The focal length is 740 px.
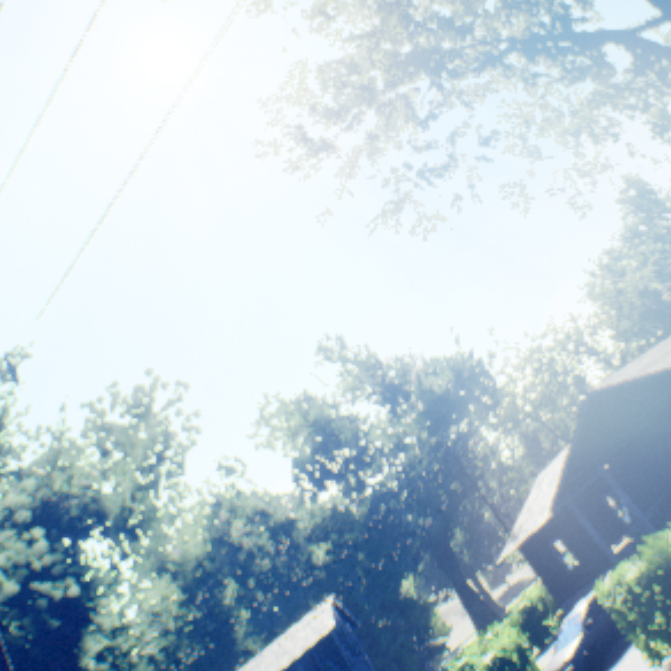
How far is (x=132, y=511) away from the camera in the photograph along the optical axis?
2641cm

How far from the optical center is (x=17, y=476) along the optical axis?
27.2m

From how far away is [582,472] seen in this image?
30170 mm

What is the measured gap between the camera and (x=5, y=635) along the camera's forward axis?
819 inches

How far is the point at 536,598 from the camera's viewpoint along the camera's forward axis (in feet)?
143

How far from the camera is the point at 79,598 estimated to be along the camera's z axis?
2868cm

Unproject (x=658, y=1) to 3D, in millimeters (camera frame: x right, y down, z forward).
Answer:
(7678, -7902, 15376)

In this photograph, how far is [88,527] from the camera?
28.2 metres

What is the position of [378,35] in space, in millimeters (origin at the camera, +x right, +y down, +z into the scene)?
(1052, -7331, 16766)

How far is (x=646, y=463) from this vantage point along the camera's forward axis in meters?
33.5

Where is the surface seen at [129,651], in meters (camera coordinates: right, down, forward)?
(-16.17, 24.79, 71.47)

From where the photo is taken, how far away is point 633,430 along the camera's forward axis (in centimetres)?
2765
